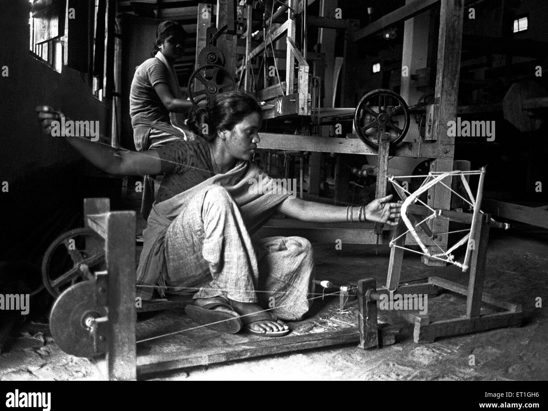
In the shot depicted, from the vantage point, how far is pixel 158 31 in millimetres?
3765

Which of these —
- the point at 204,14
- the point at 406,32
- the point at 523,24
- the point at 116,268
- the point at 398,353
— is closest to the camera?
the point at 116,268

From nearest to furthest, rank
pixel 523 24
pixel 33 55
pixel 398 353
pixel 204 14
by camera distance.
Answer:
pixel 398 353, pixel 33 55, pixel 204 14, pixel 523 24

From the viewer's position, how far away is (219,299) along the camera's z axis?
7.41 feet

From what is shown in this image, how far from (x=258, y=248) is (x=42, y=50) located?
123 inches

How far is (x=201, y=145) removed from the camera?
2457mm

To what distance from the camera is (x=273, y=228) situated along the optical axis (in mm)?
3671

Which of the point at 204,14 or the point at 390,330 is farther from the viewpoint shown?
the point at 204,14

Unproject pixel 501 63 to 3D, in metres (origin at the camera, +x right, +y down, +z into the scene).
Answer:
(4.34, -2.71, 9.68)

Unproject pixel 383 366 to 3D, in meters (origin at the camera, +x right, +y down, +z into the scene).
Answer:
(0.43, 0.63, 1.98)

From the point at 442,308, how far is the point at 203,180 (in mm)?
1467

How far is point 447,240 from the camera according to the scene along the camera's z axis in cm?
366

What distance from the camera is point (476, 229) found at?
2.22 m

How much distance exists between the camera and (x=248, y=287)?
2185 mm

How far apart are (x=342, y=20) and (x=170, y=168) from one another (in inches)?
164

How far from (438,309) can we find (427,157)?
127 centimetres

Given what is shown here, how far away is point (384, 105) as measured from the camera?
3.46 meters

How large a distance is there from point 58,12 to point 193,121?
6.77 feet

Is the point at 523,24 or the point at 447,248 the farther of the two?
the point at 523,24

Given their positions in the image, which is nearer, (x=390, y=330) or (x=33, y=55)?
(x=390, y=330)

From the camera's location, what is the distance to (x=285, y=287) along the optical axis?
2.44 meters

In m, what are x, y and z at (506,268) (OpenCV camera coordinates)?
(1.73, 0.47, 3.77)

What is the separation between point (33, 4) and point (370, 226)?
300 centimetres
